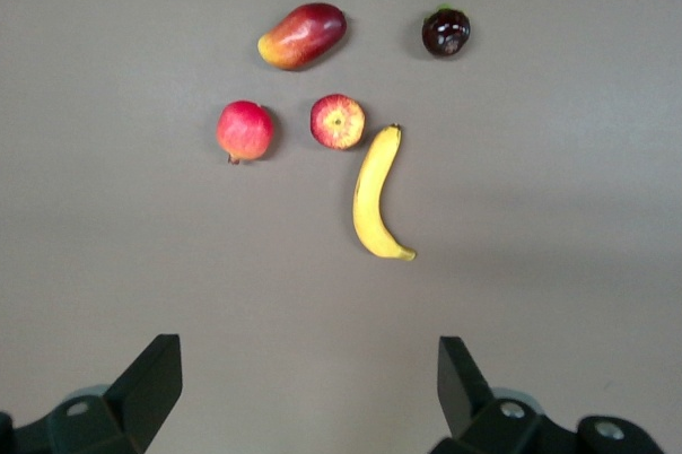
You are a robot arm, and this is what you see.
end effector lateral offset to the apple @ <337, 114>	right: 1.0 centimeters
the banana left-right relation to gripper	right
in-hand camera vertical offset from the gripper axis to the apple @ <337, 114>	up: 12.8 centimeters
